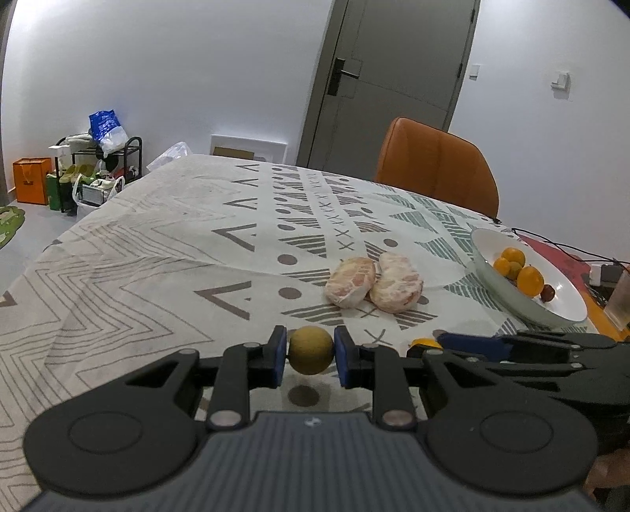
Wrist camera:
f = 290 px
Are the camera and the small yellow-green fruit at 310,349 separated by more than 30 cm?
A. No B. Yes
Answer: A.
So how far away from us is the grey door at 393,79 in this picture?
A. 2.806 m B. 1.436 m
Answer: B.
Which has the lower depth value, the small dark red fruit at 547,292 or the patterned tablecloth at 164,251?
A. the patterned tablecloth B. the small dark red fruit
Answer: A.
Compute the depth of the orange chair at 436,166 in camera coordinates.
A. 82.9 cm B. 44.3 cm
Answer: A.
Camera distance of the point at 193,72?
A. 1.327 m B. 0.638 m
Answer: A.
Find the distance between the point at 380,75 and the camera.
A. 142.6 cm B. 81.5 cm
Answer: A.
